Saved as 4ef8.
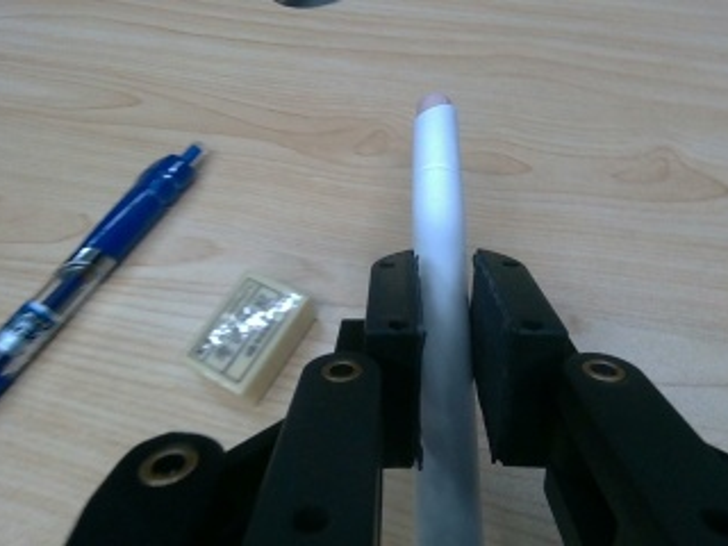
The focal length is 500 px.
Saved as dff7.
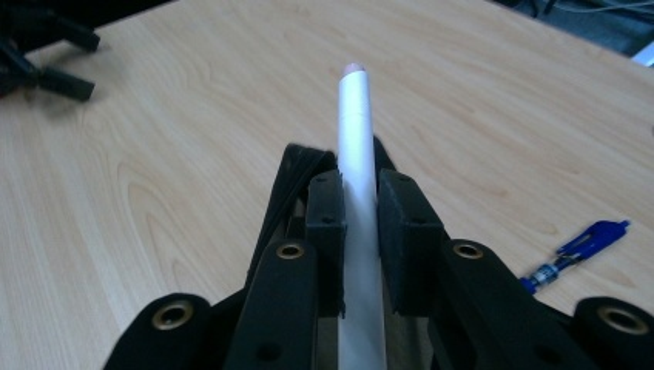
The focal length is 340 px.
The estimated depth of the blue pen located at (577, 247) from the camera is 223 mm.
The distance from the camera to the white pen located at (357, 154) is 130 mm.
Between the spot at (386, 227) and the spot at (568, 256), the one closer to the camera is the spot at (386, 227).
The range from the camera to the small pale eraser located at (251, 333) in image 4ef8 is 137 mm.
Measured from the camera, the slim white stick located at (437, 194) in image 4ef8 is 122 mm away.
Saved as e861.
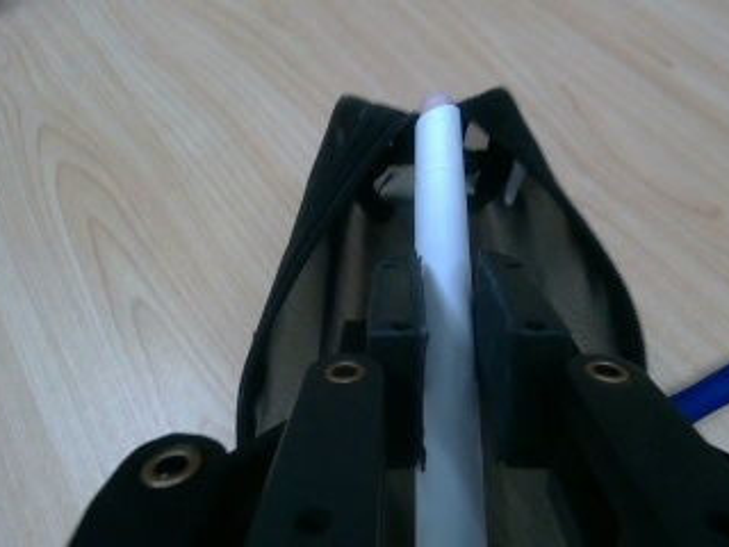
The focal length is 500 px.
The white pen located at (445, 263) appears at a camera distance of 112 mm.
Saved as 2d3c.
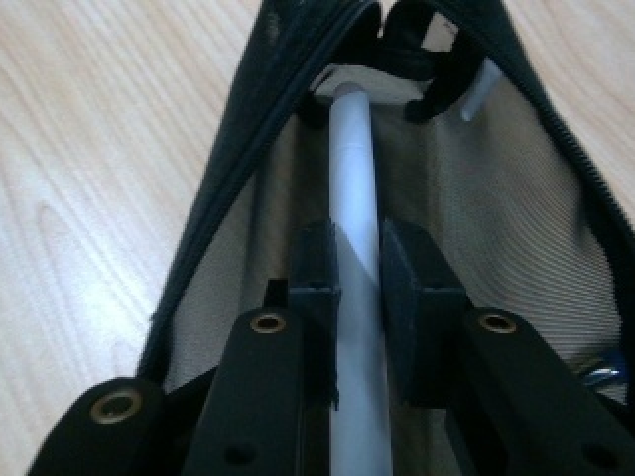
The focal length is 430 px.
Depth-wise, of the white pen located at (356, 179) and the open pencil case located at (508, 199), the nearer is the white pen.
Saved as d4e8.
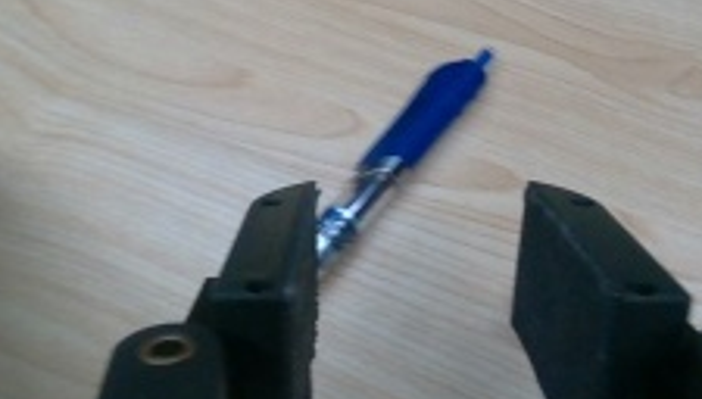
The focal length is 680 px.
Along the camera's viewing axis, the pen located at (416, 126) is 197 mm out.
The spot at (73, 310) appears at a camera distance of 180 mm.
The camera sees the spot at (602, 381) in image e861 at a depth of 67 mm.
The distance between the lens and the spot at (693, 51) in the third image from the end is 255 mm.
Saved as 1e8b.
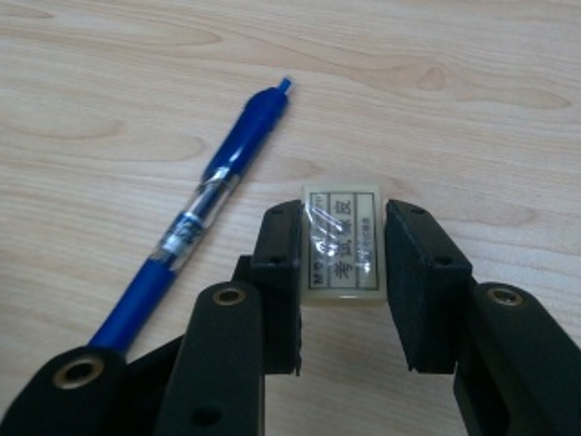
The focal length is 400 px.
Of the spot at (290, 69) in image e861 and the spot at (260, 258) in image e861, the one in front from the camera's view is the spot at (260, 258) in image e861.
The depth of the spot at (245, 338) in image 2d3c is 69 mm.
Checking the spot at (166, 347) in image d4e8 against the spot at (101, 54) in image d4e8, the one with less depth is the spot at (166, 347) in image d4e8.
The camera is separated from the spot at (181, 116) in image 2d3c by 168 mm.
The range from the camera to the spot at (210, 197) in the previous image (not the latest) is 197 mm.
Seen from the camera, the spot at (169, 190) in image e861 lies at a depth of 232 mm.
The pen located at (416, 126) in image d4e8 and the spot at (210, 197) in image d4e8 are 63 mm apart.
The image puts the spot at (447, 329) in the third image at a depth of 99 mm.
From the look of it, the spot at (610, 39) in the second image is 1376 mm from the camera.
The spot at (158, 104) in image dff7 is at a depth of 337 mm.
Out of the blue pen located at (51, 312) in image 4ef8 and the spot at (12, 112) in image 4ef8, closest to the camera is the blue pen located at (51, 312) in image 4ef8.
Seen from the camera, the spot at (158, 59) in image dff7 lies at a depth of 385 mm.
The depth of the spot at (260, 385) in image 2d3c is 59 mm.
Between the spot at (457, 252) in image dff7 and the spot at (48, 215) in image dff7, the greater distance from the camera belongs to the spot at (48, 215) in image dff7.
